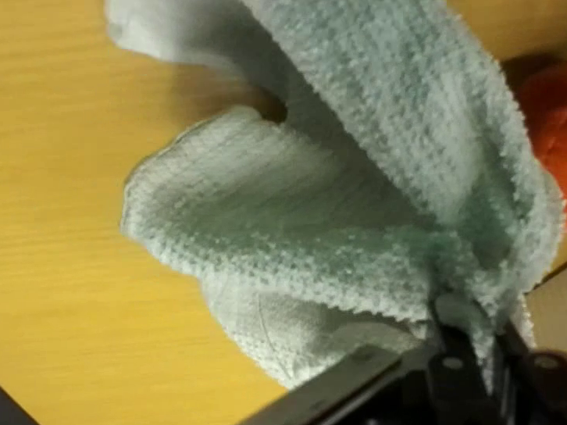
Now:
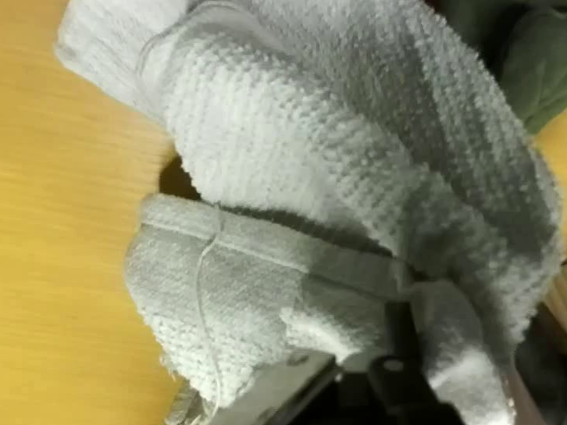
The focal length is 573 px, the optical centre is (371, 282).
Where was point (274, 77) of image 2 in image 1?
out of view
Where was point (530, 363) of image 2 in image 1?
on the gripper
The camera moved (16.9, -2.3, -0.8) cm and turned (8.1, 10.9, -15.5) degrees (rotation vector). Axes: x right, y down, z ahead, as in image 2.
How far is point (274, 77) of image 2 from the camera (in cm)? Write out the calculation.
Same point in image 1: out of view, so can't triangulate
Estimated depth ≈ 16.7 cm
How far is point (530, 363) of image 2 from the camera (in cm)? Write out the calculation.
Same point in image 1: it moves with the camera, so can't triangulate
Estimated depth ≈ 15.7 cm
